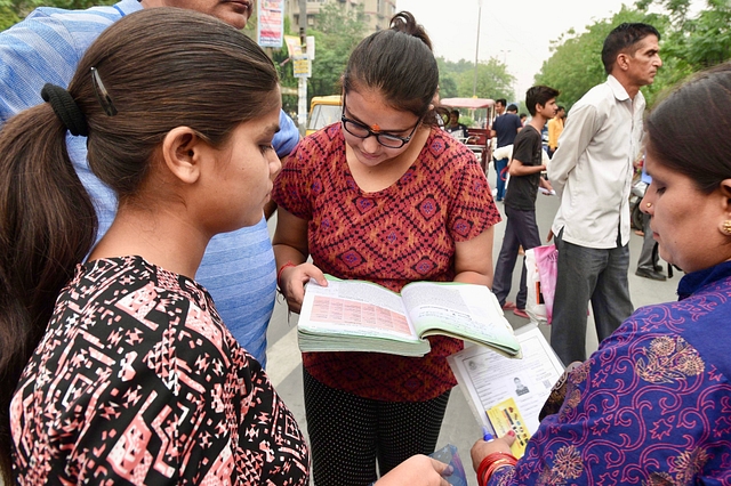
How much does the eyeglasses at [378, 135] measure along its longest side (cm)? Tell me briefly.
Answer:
13.5 cm or so.
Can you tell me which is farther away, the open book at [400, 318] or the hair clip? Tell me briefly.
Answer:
I think the open book.
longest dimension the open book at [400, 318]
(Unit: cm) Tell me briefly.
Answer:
Around 34.4 cm long.
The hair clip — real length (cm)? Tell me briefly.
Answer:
My estimate is 6.5 cm.
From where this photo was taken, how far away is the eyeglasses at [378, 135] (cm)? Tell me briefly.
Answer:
The depth is 121.0 cm.
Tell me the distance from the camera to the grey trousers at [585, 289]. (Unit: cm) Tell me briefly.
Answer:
212.9 cm or so.
